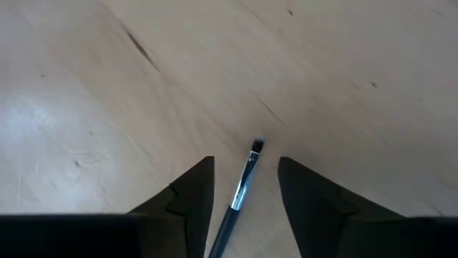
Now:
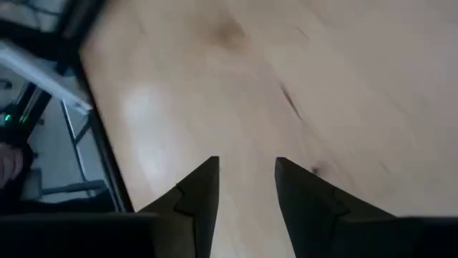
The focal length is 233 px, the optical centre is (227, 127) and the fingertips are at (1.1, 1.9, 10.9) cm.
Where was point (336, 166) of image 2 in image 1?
[215, 126]
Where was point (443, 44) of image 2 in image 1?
out of view
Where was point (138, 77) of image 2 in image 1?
out of view
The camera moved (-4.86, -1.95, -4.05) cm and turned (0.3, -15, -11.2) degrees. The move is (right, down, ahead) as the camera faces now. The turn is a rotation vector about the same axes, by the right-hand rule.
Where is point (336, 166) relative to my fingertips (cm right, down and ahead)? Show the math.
Match in image 1: (215, 126)
Lens distortion: small
Corrected for the turn = (215, 126) rotated by (-0.3, 15, 11.2) degrees = (277, 131)
Disparity in x = 277 - 336 = -59 px
Pixels from centre = 277 - 227 = 50 px
Depth = (focal length * move right - pixels from centre * move ahead) / disparity = (233 * (-4.86) - 50 * (-4.05)) / (-59) = (-1132.38 - (-202.5)) / (-59) = -929.88 / (-59) = 15.8 cm
Right of the camera = (x - centre x) * depth / focal length = (336 - 227) * 15.8 / 233 = 7.4 cm
Down from the camera = (y - centre y) * depth / focal length = (166 - 127) * 15.8 / 233 = 2.6 cm
From the fingertips = (right, down, depth) - fingertips = (7.4, 2.6, 15.8) - (1.1, 1.9, 10.9) = (6.3, 0.7, 4.9) cm
Between the fingers? no
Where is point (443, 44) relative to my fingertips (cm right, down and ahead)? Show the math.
Match in image 1: out of view, so can't triangulate
Depth by eye: about 12.9 cm
Right of the camera = (x - centre x) * depth / focal length = (443 - 227) * 12.9 / 233 = 12.0 cm
Down from the camera = (y - centre y) * depth / focal length = (44 - 127) * 12.9 / 233 = -4.6 cm
From the fingertips = (right, down, depth) - fingertips = (12.0, -4.6, 12.9) - (1.1, 1.9, 10.9) = (10.9, -6.5, 2.0) cm
Between the fingers? no
